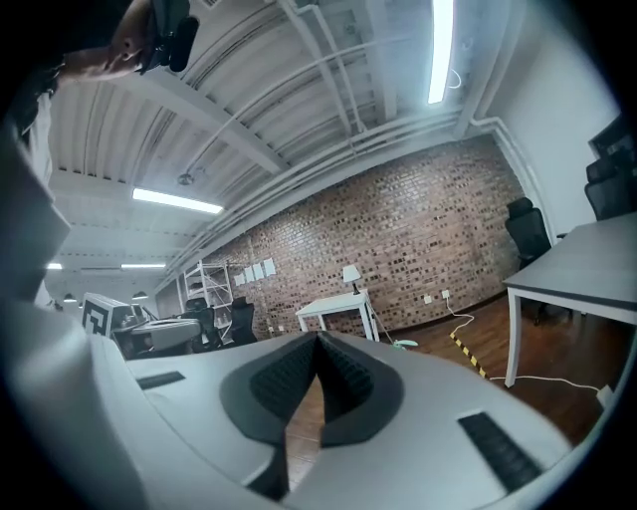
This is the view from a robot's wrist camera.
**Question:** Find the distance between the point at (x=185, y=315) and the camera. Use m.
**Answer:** approx. 1.6 m

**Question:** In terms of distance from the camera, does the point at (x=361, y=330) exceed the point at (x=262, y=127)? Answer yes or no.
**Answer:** yes

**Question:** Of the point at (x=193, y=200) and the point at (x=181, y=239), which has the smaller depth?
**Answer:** the point at (x=193, y=200)

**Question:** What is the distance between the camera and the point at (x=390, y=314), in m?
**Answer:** approx. 1.8 m

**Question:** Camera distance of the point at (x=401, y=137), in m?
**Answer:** approx. 1.6 m

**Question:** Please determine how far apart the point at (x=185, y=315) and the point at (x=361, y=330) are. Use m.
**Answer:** approx. 2.5 m

